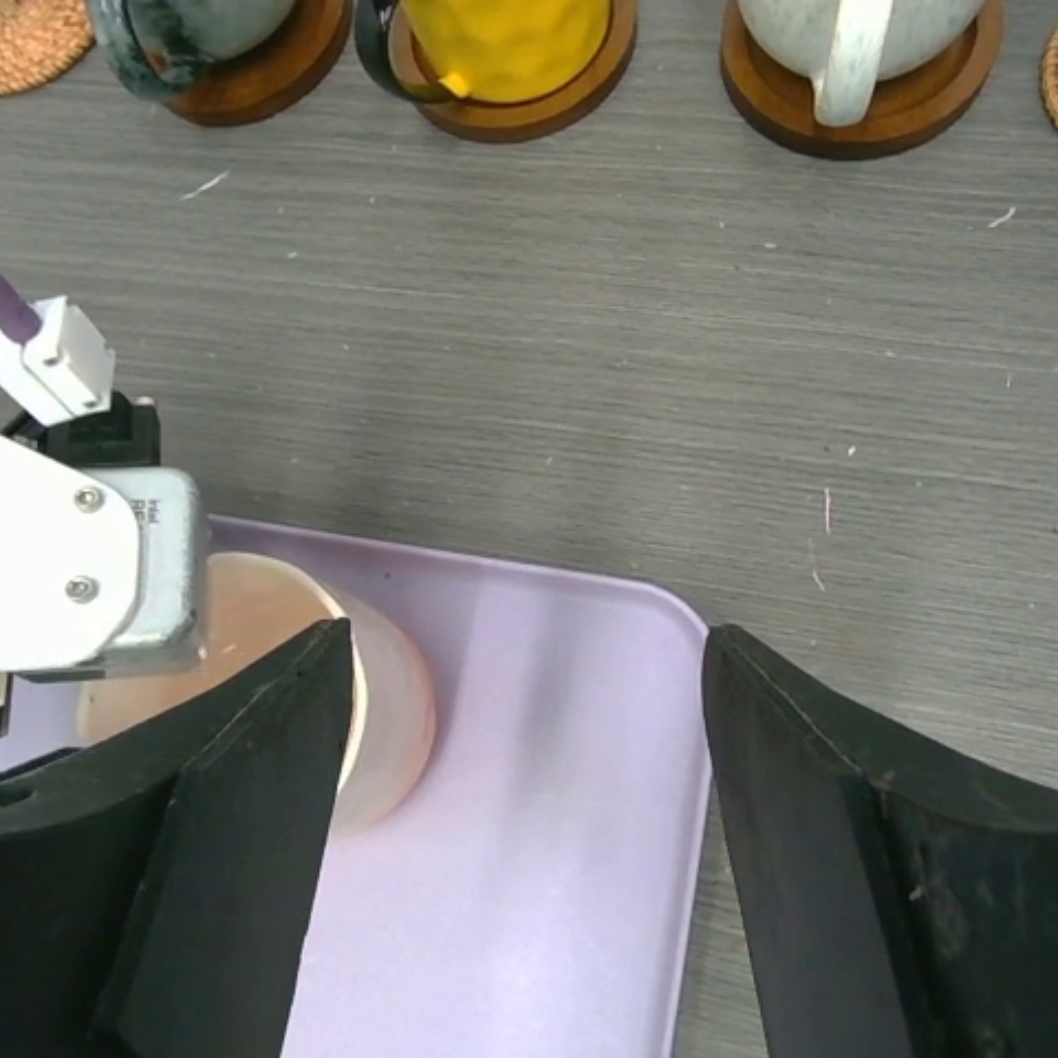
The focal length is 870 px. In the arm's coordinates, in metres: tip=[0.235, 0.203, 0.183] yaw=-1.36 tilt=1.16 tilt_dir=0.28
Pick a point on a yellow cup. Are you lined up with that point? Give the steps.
Yellow cup: pixel (492, 49)
Spot straight below the gripper: (615, 717)
Gap right in the image ≈ -0.036 m
Gap up in the image ≈ 0.253 m
Image right, in the arm's axes = (cos(yaw), sin(yaw)) = (cos(-1.36), sin(-1.36)) = (0.209, -0.978)
Image up, in the arm's axes = (-sin(yaw), cos(yaw)) = (0.978, 0.209)
Move = gap right × image right + gap up × image up = -0.036 × (0.209, -0.978) + 0.253 × (0.978, 0.209) = (0.240, 0.088) m
Target = tip + move = (0.235, 0.203) + (0.240, 0.088) = (0.475, 0.291) m
Length of the move = √(0.240² + 0.088²) = 0.256 m
Lined up (within 0.02 m)? 0.256 ≥ 0.02, so no
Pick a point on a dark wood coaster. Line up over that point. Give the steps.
Dark wood coaster: pixel (247, 89)
Spot straight below the gripper: (615, 717)
Gap right in the image ≈ -0.157 m
Gap up in the image ≈ 0.282 m
Image right, in the arm's axes = (cos(yaw), sin(yaw)) = (cos(-1.36), sin(-1.36)) = (0.209, -0.978)
Image up, in the arm's axes = (-sin(yaw), cos(yaw)) = (0.978, 0.209)
Move = gap right × image right + gap up × image up = -0.157 × (0.209, -0.978) + 0.282 × (0.978, 0.209) = (0.243, 0.212) m
Target = tip + move = (0.235, 0.203) + (0.243, 0.212) = (0.478, 0.415) m
Length of the move = √(0.243² + 0.212²) = 0.322 m
Lined up before moving (within 0.02 m)? 0.322 ≥ 0.02, so no
